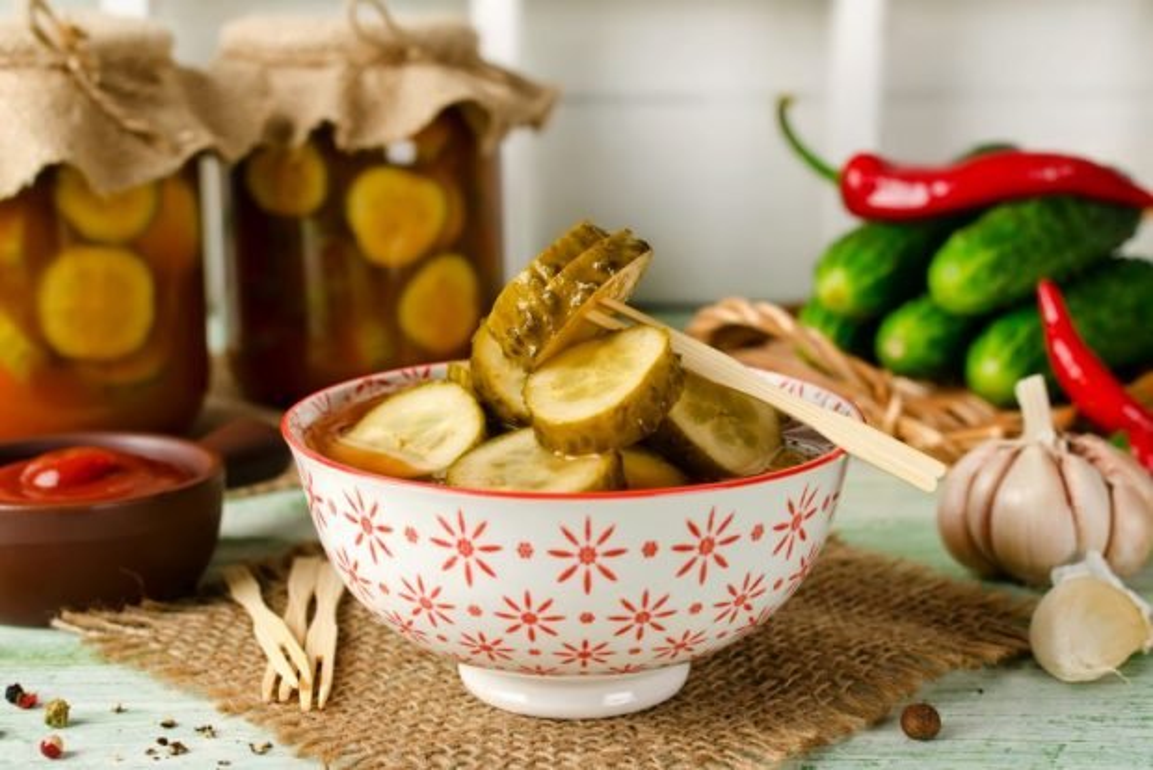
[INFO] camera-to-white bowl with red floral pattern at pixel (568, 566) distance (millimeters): 490
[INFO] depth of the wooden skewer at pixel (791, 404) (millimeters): 517
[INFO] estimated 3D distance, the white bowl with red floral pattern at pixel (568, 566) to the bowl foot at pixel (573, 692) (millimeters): 49
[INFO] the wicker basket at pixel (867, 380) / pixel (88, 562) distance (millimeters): 304
